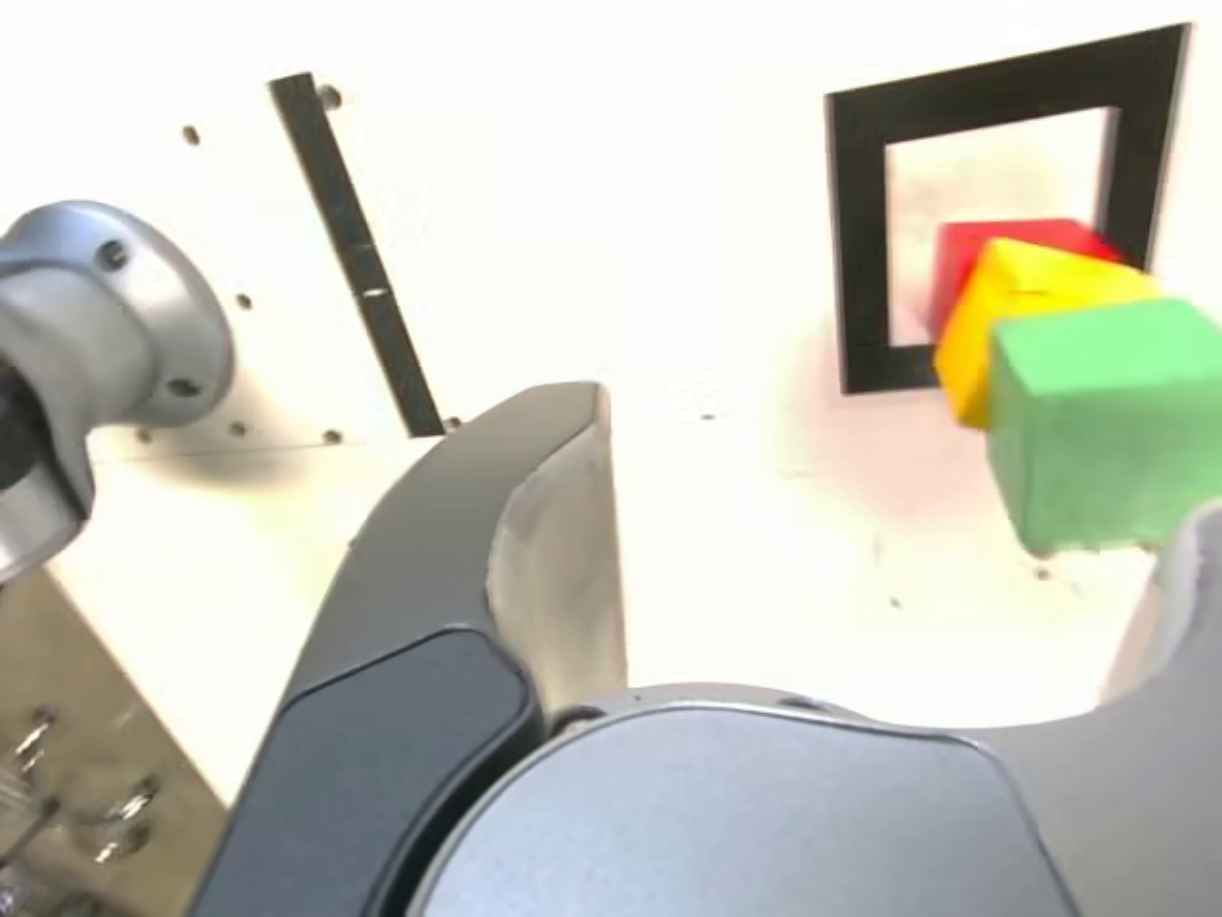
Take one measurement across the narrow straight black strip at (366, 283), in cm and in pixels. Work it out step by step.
Physical size ≈ 14.8 cm
Edges: (288, 77), (424, 434)
Size in the image = √((424 - 288)² + (434 - 77)²) = 382 px
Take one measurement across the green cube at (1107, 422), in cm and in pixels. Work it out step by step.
Physical size ≈ 5.2 cm
Edges: (1096, 307), (1119, 543)
Size in the image = √((1119 - 1096)² + (543 - 307)²) = 237 px
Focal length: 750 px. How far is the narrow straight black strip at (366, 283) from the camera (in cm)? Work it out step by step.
Distance = focal length × physical size / size in the image = 750 × 14.8 / 382 = 29.1 cm
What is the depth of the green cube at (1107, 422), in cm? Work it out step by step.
Distance = focal length × physical size / size in the image = 750 × 5.2 / 237 = 16.5 cm
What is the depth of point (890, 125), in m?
0.234
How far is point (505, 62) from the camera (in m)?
0.247
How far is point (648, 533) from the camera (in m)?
0.343
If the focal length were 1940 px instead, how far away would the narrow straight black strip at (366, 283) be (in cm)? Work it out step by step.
Distance = focal length × physical size / size in the image = 1940 × 14.8 / 382 = 75.2 cm
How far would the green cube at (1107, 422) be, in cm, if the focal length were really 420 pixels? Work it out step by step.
Distance = focal length × physical size / size in the image = 420 × 5.2 / 237 = 9.2 cm
